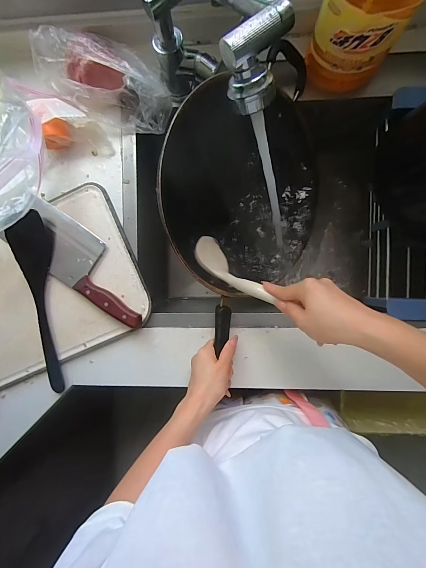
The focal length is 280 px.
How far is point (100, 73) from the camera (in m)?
0.405
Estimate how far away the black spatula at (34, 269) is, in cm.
47.6
